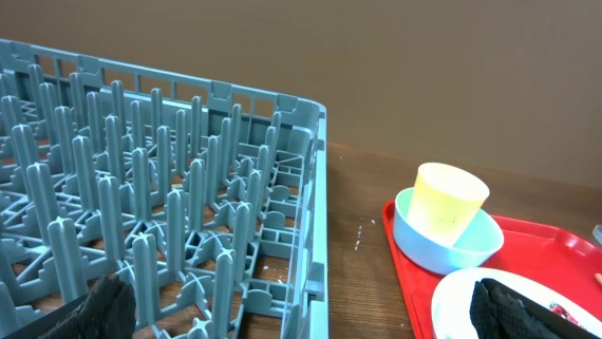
From where this photo was taken, how far away is the point at (75,79)? Reply in plain English.

Around 0.464 m.

For this image, determine the depth of the point at (346,59). Reply in plain English.

0.563 m.

Is the point at (113,298) less than 0.045 m away from where the picture was taken?

no

